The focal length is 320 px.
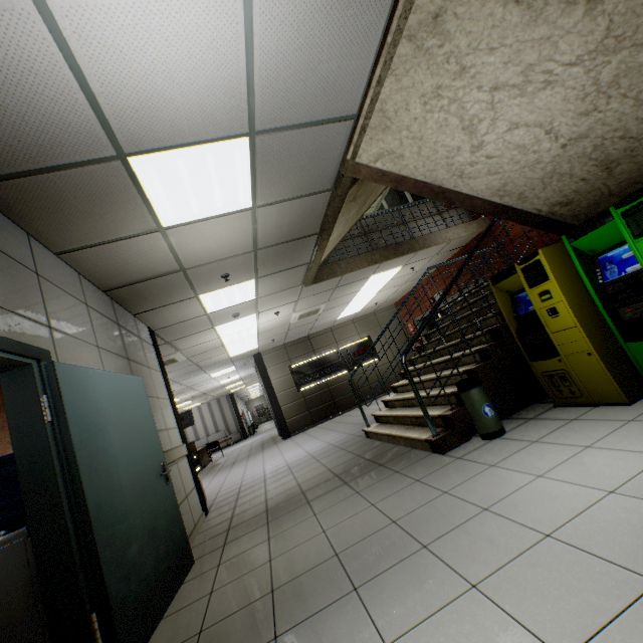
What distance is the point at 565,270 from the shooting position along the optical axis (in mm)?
3135

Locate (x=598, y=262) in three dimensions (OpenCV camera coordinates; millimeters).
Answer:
(2435, -517, 2828)

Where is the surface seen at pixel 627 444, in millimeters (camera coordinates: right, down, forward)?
(2143, 862, 2252)

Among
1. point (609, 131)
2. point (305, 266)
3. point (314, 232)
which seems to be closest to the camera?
point (609, 131)

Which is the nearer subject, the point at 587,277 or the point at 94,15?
the point at 94,15

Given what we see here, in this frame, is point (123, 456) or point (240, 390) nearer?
point (123, 456)

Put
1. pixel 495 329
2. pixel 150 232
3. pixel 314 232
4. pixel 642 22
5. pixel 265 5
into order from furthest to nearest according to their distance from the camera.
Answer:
pixel 314 232, pixel 495 329, pixel 150 232, pixel 642 22, pixel 265 5

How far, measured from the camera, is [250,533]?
3.54 m

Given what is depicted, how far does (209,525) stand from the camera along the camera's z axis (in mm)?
4520

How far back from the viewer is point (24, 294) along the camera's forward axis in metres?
2.40

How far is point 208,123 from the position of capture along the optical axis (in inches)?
95.3

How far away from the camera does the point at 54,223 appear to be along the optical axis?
2.74 m

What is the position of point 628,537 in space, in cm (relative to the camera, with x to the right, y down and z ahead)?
(142, 100, 149)

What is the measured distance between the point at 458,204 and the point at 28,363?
166 inches

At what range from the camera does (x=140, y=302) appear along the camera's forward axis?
4695 millimetres

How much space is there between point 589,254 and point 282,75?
117 inches

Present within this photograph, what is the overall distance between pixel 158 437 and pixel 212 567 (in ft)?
4.54

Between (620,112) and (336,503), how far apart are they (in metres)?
4.25

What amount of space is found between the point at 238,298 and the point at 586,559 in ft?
18.4

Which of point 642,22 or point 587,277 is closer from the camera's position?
point 642,22

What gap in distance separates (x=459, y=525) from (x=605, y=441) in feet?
4.38

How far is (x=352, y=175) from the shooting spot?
359cm

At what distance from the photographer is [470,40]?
2.22 m
